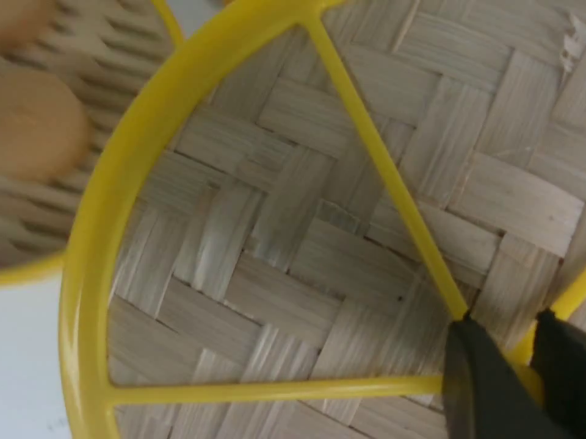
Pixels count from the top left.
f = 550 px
> Checking: how far is the spot at (318, 232) from my camera right now? Spell it out.
One hundred twenty-eight millimetres.
> Which one is closer to the lens, the point at (150, 284) or the point at (1, 396), in this image?
The point at (150, 284).
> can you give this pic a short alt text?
close-up of yellow-framed woven items by a dark gripper
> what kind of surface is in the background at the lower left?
a plain, pale surface
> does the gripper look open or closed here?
closed, or nearly closed
